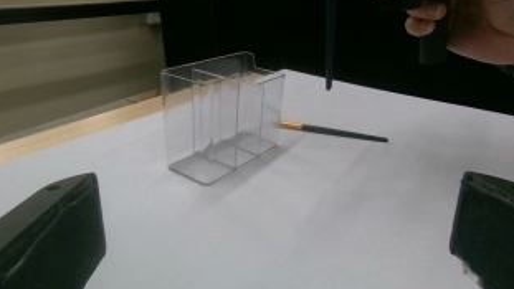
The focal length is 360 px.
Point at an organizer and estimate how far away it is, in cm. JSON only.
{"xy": [222, 93], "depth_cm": 31.1}
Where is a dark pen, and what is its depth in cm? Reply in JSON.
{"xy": [359, 136], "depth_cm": 45.1}
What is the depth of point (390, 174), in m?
0.375
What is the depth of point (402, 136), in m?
0.461
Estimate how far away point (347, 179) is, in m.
0.363
